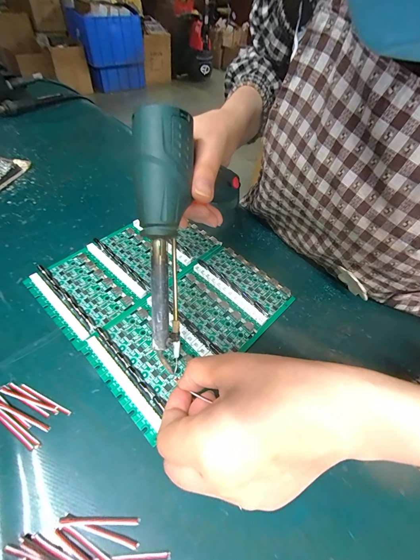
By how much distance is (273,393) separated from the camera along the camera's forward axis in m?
0.137

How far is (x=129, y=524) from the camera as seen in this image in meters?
0.159

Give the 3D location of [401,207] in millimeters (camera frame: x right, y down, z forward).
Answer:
(122, -46, 164)

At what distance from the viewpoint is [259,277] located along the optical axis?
28.6 centimetres

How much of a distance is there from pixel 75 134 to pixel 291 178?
1.448 feet

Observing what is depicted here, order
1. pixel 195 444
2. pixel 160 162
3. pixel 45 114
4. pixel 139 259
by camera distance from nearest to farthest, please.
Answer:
pixel 195 444 → pixel 160 162 → pixel 139 259 → pixel 45 114

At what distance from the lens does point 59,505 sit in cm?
16.2

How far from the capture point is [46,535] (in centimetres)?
15.3

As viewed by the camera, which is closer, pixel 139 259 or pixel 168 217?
pixel 168 217

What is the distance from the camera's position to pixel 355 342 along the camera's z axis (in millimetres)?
245

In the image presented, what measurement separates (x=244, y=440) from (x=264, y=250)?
0.743 ft

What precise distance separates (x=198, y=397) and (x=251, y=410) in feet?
0.217

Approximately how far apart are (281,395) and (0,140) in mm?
572

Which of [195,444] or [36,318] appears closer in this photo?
[195,444]

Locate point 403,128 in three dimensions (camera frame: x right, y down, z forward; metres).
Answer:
(0.113, -0.089, 0.150)

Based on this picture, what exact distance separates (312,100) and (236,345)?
0.662 feet

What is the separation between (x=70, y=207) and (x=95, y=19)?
8.701ft

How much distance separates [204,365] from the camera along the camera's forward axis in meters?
0.179

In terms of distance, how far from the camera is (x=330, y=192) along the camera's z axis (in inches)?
7.73

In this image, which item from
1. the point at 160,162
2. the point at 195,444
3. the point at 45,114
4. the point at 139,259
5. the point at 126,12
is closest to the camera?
the point at 195,444

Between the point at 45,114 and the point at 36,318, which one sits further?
the point at 45,114

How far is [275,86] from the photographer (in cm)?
30.1

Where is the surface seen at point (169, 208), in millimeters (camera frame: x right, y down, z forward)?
(-28, -49, 177)
